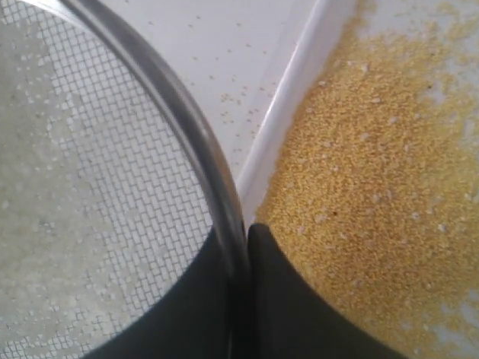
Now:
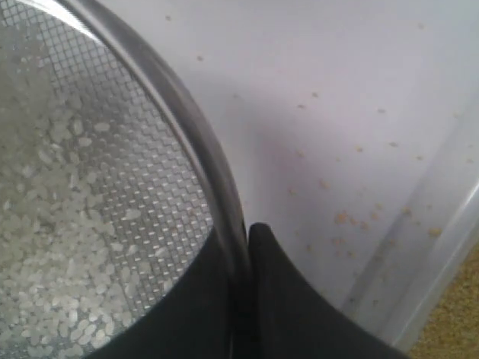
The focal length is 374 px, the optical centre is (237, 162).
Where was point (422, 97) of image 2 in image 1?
[274, 20]
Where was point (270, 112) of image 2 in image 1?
[185, 38]
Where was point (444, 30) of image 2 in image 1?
out of view
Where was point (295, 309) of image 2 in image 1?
on the gripper
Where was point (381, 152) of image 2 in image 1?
[253, 57]
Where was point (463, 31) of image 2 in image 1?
out of view
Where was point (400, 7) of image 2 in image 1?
out of view
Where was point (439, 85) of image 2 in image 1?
[284, 11]
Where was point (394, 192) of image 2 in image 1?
[263, 81]
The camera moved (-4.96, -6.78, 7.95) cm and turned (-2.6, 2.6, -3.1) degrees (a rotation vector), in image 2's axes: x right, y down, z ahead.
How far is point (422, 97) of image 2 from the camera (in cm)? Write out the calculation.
Same point in image 1: (274, 20)
Lens distortion: small
Corrected for the turn = (274, 20) rotated by (2.6, -2.6, 3.1) degrees = (266, 3)
Shift in x = 266 - 422 = -156 px
Pixels from centre = 266 - 237 = 29 px
Depth = (focal length × move right - pixels from centre × move ahead) / shift = (374 × (-4.96) - 29 × 7.95) / (-156) = (-1855.04 - 230.55) / (-156) = -2085.59 / (-156) = 13.4 cm
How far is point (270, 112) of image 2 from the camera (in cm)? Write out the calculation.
Same point in image 1: (185, 38)
Lens distortion: small
Corrected for the turn = (185, 38) rotated by (2.6, -2.6, 3.1) degrees = (174, 15)
Shift in y = 15 - 112 = -97 px
Pixels from centre = 15 - 162 = -147 px
Depth = (focal length × move down - pixels from centre × move ahead) / shift = (374 × (-6.78) - (-147) × 7.95) / (-97) = (-2535.72 - (-1168.65)) / (-97) = -1367.07 / (-97) = 14.1 cm
